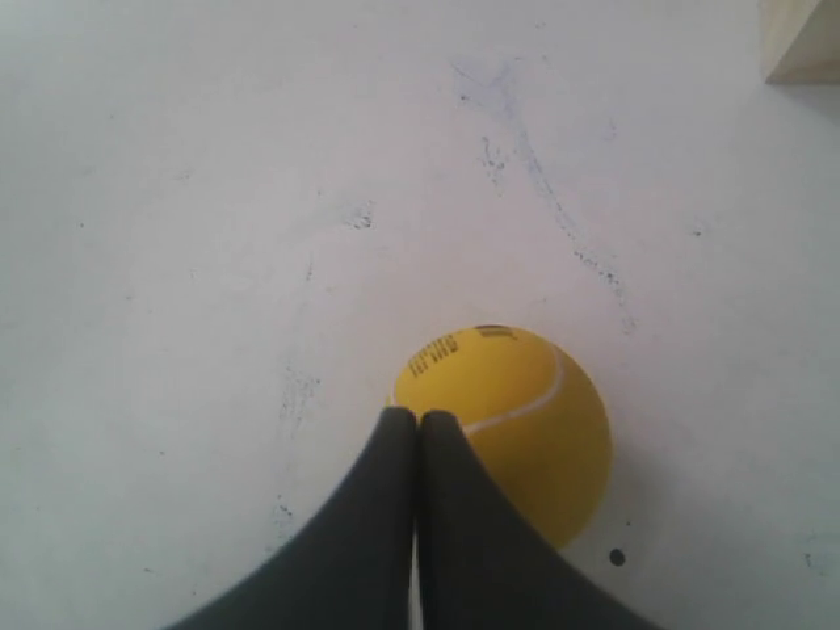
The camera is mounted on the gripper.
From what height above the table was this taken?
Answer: ~204 millimeters
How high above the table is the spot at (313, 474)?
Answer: ~0 millimeters
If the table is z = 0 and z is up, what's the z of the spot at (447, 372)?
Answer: ~53 millimeters
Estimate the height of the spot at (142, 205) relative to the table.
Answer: ~0 millimeters
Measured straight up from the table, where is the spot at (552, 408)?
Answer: ~53 millimeters
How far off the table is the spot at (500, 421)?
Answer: ~57 millimeters
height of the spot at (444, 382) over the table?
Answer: ~54 millimeters
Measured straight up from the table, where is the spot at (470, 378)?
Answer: ~55 millimeters
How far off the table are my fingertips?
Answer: ~81 millimeters
